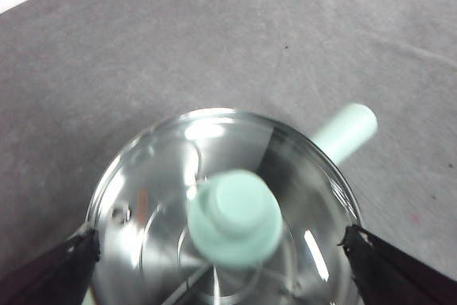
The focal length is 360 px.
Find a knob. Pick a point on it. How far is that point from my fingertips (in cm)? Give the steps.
Where the fingertips would meet: pixel (225, 238), depth ≈ 12.3 cm
Knob: pixel (235, 216), depth ≈ 16.4 cm
Ahead = object depth − fingertip depth = 16.4 − 12.3 = 4.1 cm
Right of the fingertips ≈ 0.5 cm
Down from the fingertips ≈ 0.0 cm
Distance = √(ahead² + right² + down²) = √(4.1² + 0.5² + 0.0²) = 4.1 cm
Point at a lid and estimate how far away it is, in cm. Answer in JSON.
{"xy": [152, 200], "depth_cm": 22.4}
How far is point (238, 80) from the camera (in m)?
0.444
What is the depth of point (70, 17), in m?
0.462
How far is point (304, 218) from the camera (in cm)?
22.3
